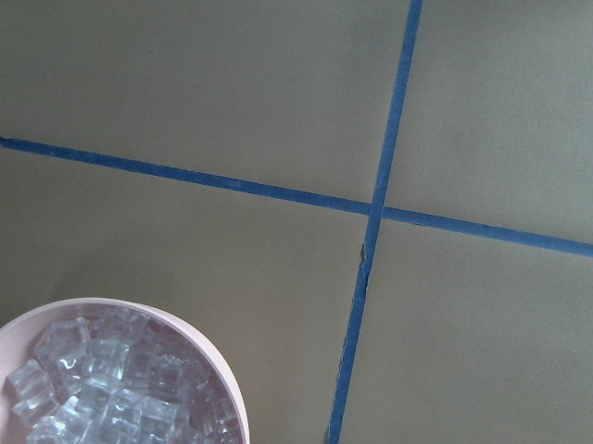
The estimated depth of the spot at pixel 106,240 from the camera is 37.2 cm.
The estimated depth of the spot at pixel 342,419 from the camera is 34.8 cm.
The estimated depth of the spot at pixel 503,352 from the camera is 34.1 cm.
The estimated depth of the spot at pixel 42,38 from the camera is 38.8 cm.
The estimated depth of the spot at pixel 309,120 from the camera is 36.4 cm.
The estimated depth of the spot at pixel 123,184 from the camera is 37.4 cm.
